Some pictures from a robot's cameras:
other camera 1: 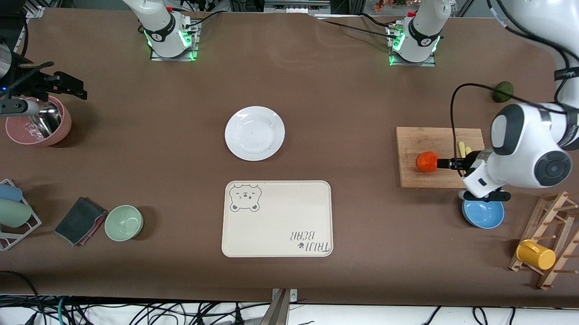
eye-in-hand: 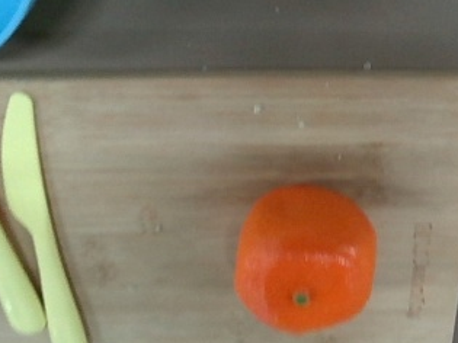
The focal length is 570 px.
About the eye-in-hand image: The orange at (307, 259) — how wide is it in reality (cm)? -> 6.9cm
